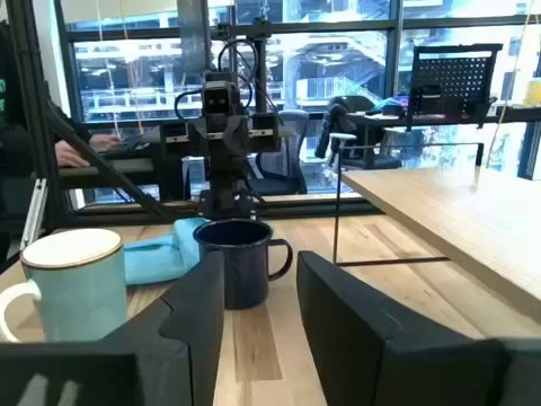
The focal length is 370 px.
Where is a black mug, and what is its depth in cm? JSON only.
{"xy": [244, 292], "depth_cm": 45.2}
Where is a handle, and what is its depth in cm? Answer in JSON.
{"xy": [26, 288], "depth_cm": 32.5}
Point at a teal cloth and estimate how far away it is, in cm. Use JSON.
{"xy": [161, 257], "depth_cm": 57.0}
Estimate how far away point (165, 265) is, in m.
0.546
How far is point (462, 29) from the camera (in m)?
2.945
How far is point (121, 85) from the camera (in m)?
3.219
